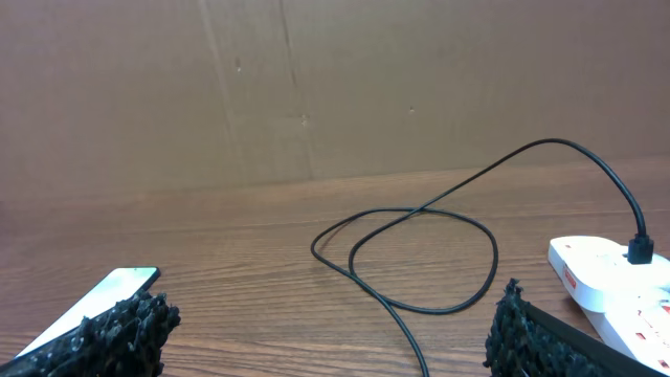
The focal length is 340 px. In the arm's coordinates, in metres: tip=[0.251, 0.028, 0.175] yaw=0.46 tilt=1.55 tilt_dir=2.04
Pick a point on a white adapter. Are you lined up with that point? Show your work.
White adapter: pixel (620, 289)
Going straight down, the gripper lands: below the picture
Offset right in the picture ≈ 0.198 m
Offset up in the picture ≈ 0.127 m
Picture right, in the arm's axes = (cos(yaw), sin(yaw)) = (cos(0.46), sin(0.46)) = (0.896, 0.444)
Picture up, in the arm's axes = (-sin(yaw), cos(yaw)) = (-0.444, 0.896)
Move = offset right × picture right + offset up × picture up = 0.198 × (0.896, 0.444) + 0.127 × (-0.444, 0.896) = (0.121, 0.202) m
New position = tip + move = (0.251, 0.028) + (0.121, 0.202) = (0.372, 0.230) m
Distance to move = √(0.121² + 0.202²) = 0.235 m
Lined up (within 0.02 m)? 0.235 ≥ 0.02, so no
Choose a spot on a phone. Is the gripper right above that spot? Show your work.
Phone: pixel (127, 281)
Going straight down, the gripper lands: below the picture
Offset right in the picture ≈ -0.299 m
Offset up in the picture ≈ 0.268 m
Picture right, in the arm's axes = (cos(yaw), sin(yaw)) = (cos(0.46), sin(0.46)) = (0.896, 0.444)
Picture up, in the arm's axes = (-sin(yaw), cos(yaw)) = (-0.444, 0.896)
Move = offset right × picture right + offset up × picture up = -0.299 × (0.896, 0.444) + 0.268 × (-0.444, 0.896) = (-0.387, 0.107) m
New position = tip + move = (0.251, 0.028) + (-0.387, 0.107) = (-0.136, 0.135) m
Distance to move = √((-0.387)² + 0.107²) = 0.402 m
Lined up (within 0.02 m)? 0.402 ≥ 0.02, so no
